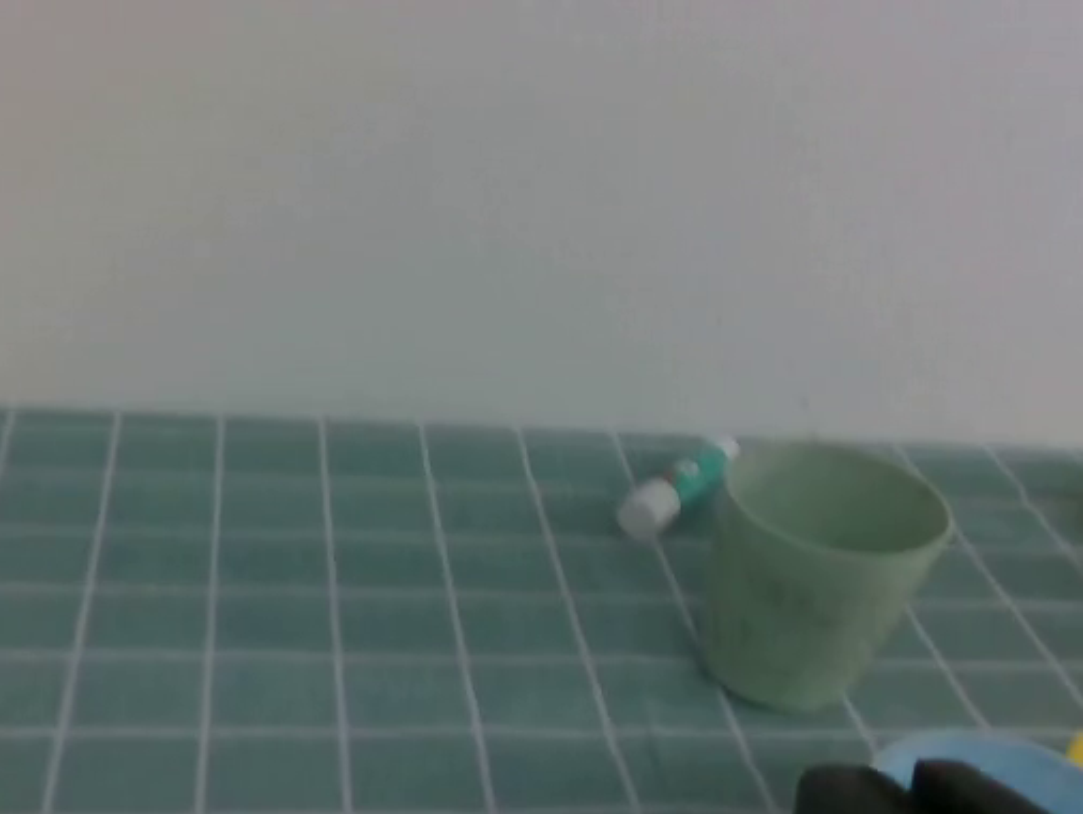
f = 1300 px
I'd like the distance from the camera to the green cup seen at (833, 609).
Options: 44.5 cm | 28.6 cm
44.5 cm
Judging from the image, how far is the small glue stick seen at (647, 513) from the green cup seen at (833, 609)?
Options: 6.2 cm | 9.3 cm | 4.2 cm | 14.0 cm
14.0 cm
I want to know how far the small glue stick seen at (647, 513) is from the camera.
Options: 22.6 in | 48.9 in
22.6 in
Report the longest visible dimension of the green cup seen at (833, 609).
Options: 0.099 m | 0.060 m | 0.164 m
0.099 m
